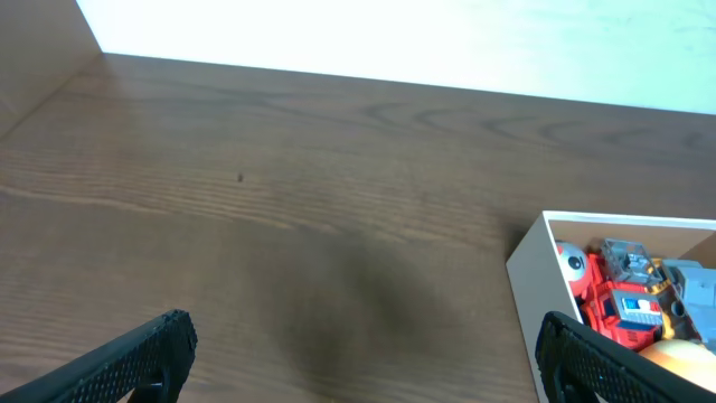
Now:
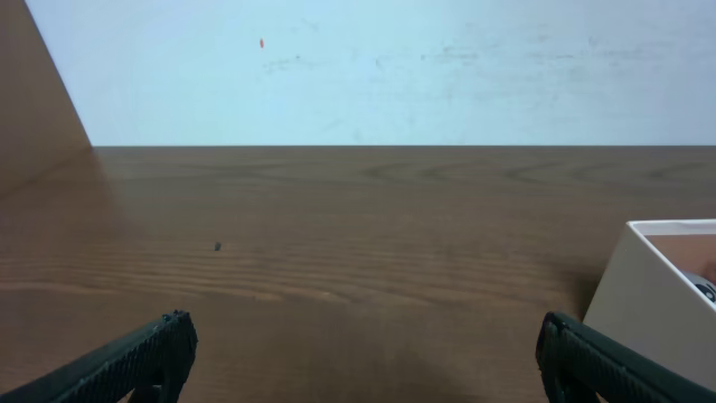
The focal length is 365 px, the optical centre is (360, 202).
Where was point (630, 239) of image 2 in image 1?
[541, 222]
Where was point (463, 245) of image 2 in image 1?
[436, 193]
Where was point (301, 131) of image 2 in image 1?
[306, 59]
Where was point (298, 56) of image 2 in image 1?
out of view
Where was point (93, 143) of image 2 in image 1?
[103, 50]
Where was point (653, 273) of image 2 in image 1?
[547, 249]
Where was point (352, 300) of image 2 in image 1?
[347, 233]
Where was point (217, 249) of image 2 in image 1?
[240, 179]
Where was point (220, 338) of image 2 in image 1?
[252, 255]
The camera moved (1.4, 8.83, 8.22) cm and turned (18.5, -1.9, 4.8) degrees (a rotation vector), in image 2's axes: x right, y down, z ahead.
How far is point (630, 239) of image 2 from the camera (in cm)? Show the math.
In image 1: (541, 222)
Lens distortion: small
With the camera's turn undone = (541, 222) rotated by (-18.5, 1.9, -4.8) degrees = (576, 330)
Shift in y = 330 - 239 = 91 px
Pixels from centre = 330 - 202 = 128 px
Depth = (focal length * move down - pixels from centre * move ahead) / shift = (365 * 8.83 - 128 * 8.22) / 91 = (3222.95 - 1052.16) / 91 = 2170.79 / 91 = 23.9 cm
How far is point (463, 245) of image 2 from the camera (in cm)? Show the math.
In image 1: (436, 193)
Lens distortion: small
With the camera's turn undone = (436, 193) rotated by (-18.5, 1.9, -4.8) degrees = (456, 307)
Shift in y = 307 - 245 = 62 px
Pixels from centre = 307 - 202 = 105 px
Depth = (focal length * move down - pixels from centre * move ahead) / shift = (365 * 8.83 - 105 * 8.22) / 62 = (3222.95 - 863.1) / 62 = 2359.85 / 62 = 38.1 cm
